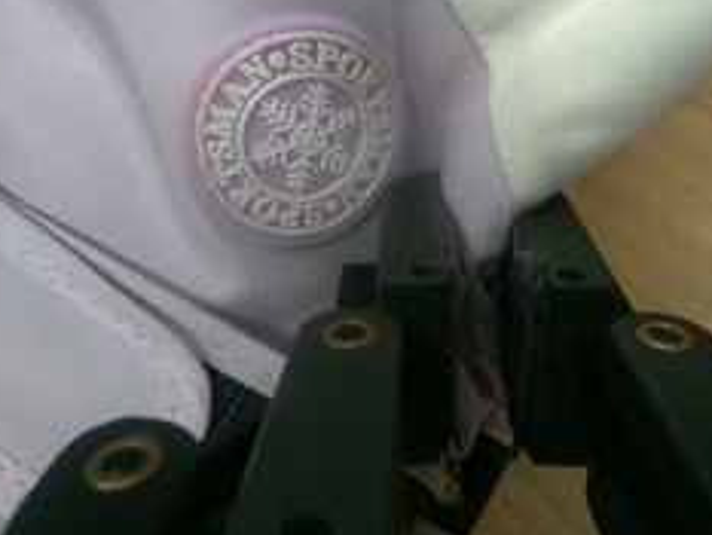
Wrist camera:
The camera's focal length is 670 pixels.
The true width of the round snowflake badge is 0.028 meters.
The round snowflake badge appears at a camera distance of 0.087 meters.
